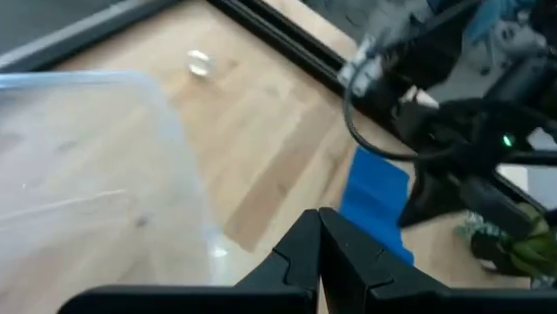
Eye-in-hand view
Give the depth of the surface at column 201, row 226 relative to the camera. Report lengths in millimetres. Roughly is fine. Use a full sentence.
=> Seen from the camera, the surface at column 201, row 226 lies at a depth of 369mm.
Let me know whether the surface at column 271, row 6 is farther from the camera than 1200mm.
=> no
How far would I have to move to get from the surface at column 511, row 135 to the surface at column 201, row 226 in a straight line, in millimetres? Roughly is fine. Use a full sentence.
=> Measured in 3D, the distance from the surface at column 511, row 135 to the surface at column 201, row 226 is 324mm.
From this vantage point, how far off is the surface at column 265, row 7, in millimetres? Roughly is fine. Use a full sentence.
=> The distance from the camera to the surface at column 265, row 7 is 608mm.
Check whether the distance from the camera to the surface at column 511, row 135 is below 190mm.
=> no
So how far away from us is the surface at column 130, row 272 in this picture, in millimetres? Roughly is fine. Use a full sentence.
=> The range from the camera to the surface at column 130, row 272 is 319mm.
